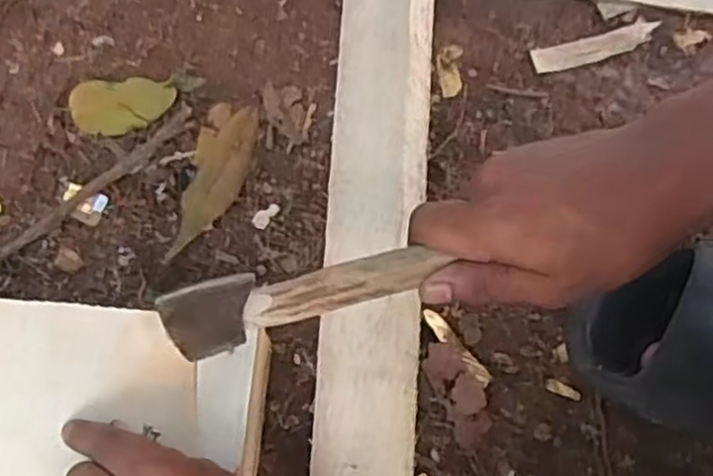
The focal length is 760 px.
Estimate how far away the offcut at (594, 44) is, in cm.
55.8
